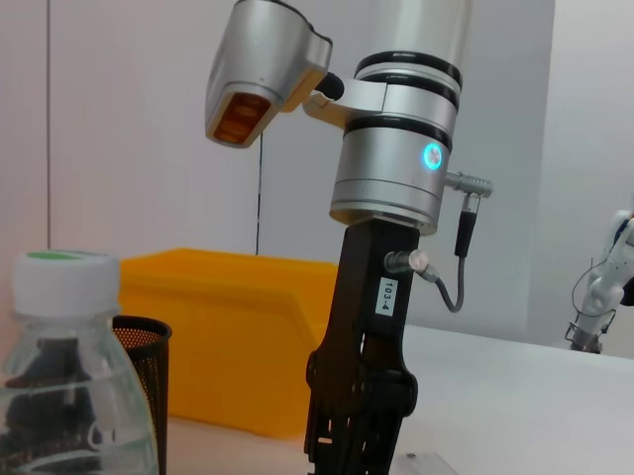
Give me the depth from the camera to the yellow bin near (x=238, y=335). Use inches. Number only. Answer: 18.1
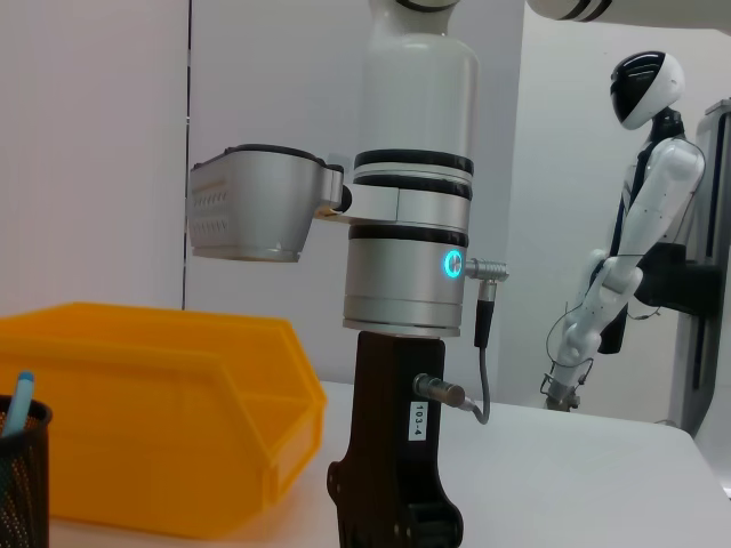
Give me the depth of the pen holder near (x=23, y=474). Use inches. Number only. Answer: 12.3
